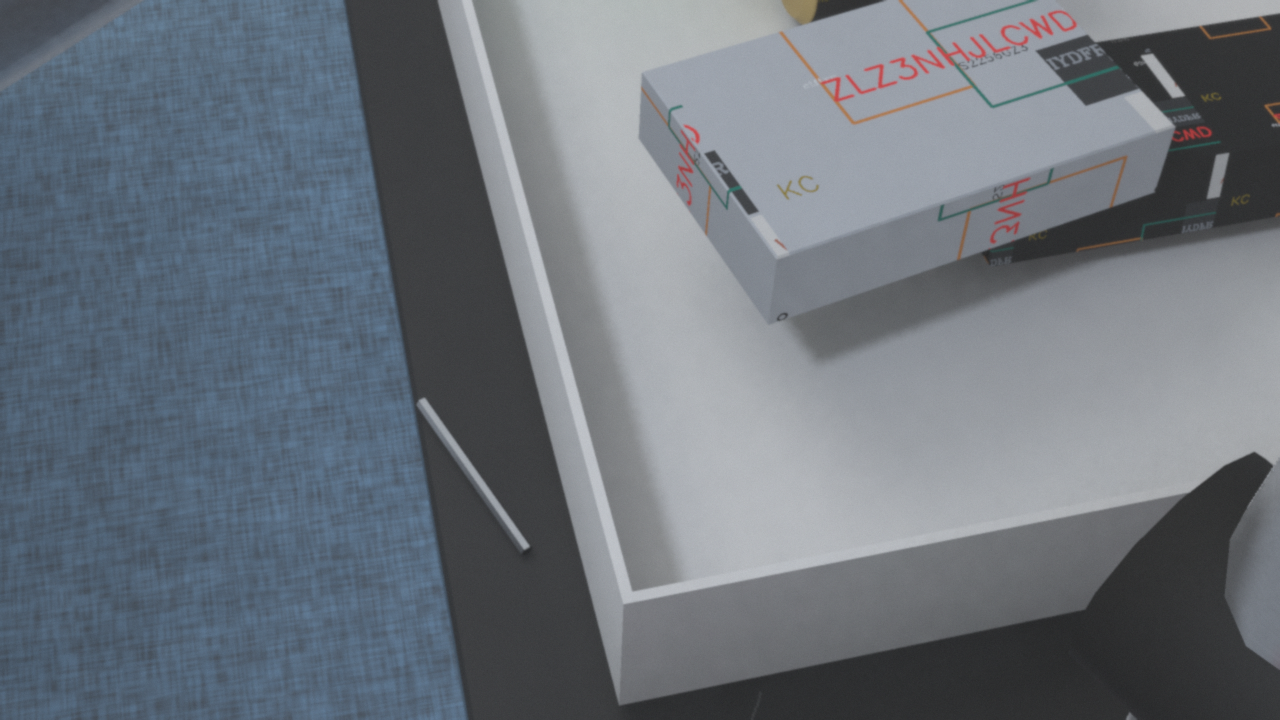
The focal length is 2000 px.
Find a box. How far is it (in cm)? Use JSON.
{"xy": [896, 142], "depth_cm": 76.6}
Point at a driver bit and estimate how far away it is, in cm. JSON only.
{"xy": [474, 476], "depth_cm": 78.2}
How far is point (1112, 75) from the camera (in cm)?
79.7
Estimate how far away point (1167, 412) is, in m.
0.811
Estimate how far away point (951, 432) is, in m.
0.803
